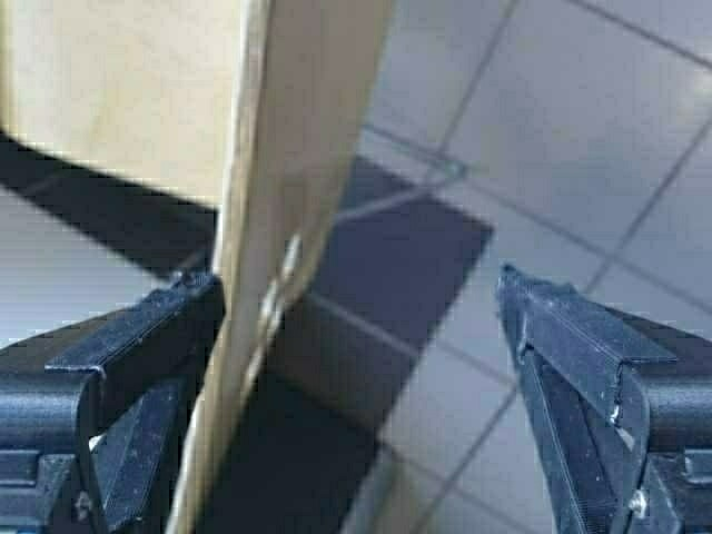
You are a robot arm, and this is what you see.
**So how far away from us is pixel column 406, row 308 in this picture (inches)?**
45.1

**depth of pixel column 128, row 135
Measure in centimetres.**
69.4

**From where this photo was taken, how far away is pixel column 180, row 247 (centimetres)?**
121.4

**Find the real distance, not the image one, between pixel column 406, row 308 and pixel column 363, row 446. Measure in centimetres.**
32.4

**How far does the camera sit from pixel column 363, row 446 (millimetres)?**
1313

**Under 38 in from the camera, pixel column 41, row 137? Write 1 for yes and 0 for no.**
1

